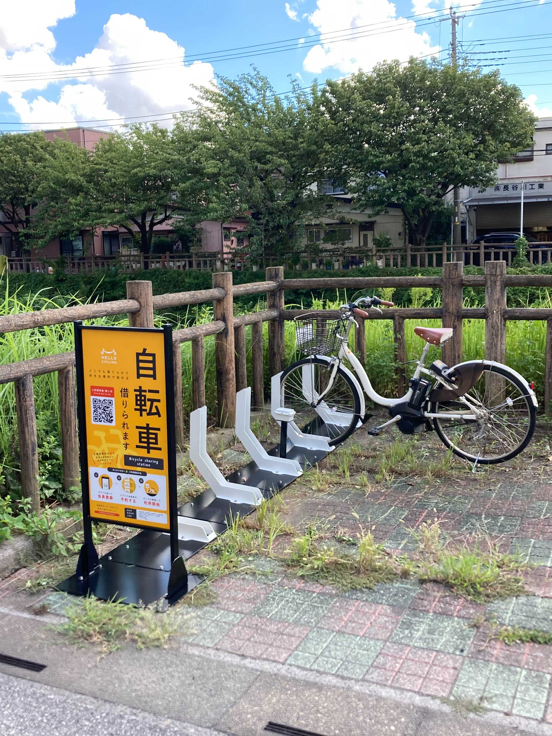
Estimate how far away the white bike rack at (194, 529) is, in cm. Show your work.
Edge pixels: (177, 527), (215, 532)
Real size ≈ 22.2 cm
Size in pixels = √((215 − 177)² + (532 − 527)²) = 38 px
Focal length ≈ 720 px
Distance = focal length × real size / size in pixels = 720 × 22.2 / 38 = 420.6 cm
